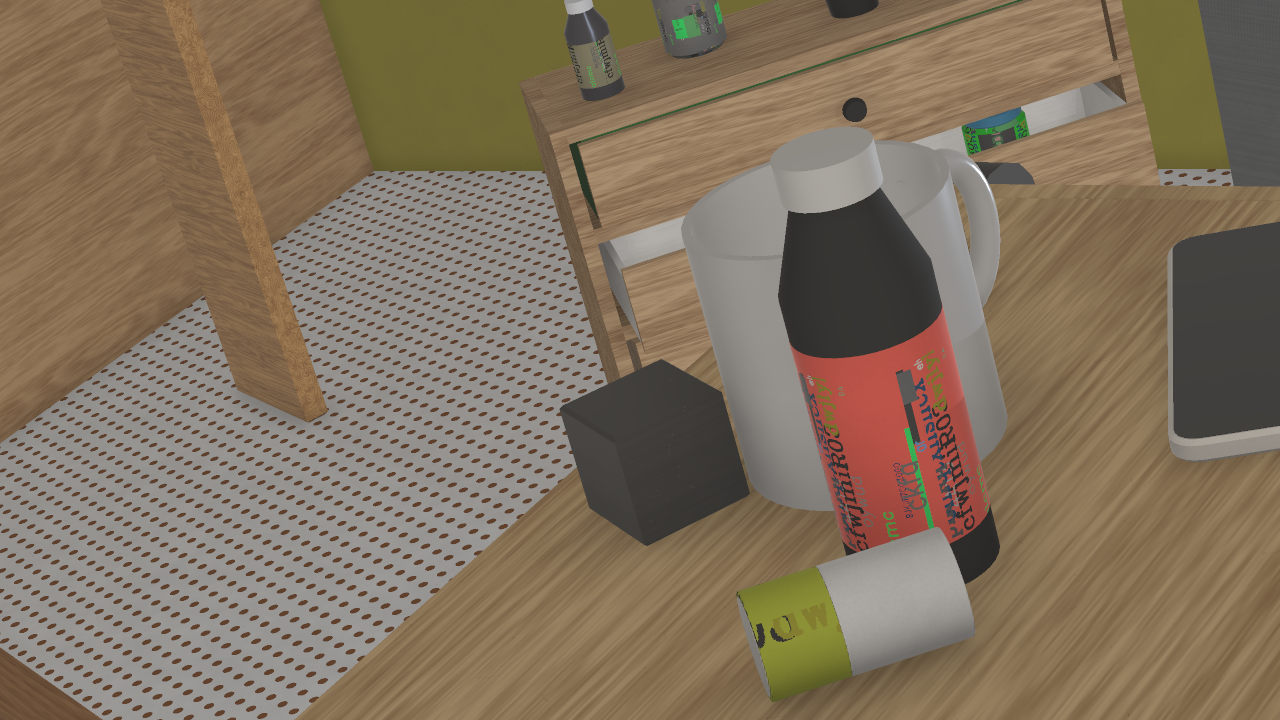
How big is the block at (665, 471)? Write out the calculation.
Physical size: about 5.4 cm
Edges: (621, 378), (690, 524)
Apparent size = sqrt((690 - 621)^2 + (524 - 378)^2) = 161 px
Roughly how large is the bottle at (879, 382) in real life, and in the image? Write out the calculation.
Physical size: about 12.1 cm
Edges: (817, 131), (917, 532)
Apparent size = sqrt((917 - 817)^2 + (532 - 131)^2) = 413 px
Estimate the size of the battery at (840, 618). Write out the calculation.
Physical size: about 6.3 cm
Edges: (750, 648), (962, 579)
Apparent size = sqrt((962 - 750)^2 + (648 - 579)^2) = 223 px
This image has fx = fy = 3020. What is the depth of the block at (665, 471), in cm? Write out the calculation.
Distance from the camera = focal length * physical size / apparent size = 3020 * 5.4 / 161 = 101.3 cm
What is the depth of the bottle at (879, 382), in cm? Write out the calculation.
Distance from the camera = focal length * physical size / apparent size = 3020 * 12.1 / 413 = 88.5 cm
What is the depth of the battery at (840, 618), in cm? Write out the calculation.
Distance from the camera = focal length * physical size / apparent size = 3020 * 6.3 / 223 = 85.3 cm
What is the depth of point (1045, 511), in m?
0.919
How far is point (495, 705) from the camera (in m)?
0.900
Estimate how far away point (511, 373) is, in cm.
432.9
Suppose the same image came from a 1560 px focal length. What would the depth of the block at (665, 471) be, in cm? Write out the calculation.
Distance from the camera = focal length * physical size / apparent size = 1560 * 5.4 / 161 = 52.3 cm
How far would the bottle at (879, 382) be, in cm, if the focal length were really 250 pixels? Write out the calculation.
Distance from the camera = focal length * physical size / apparent size = 250 * 12.1 / 413 = 7.3 cm
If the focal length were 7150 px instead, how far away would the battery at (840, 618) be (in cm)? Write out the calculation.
Distance from the camera = focal length * physical size / apparent size = 7150 * 6.3 / 223 = 202.0 cm
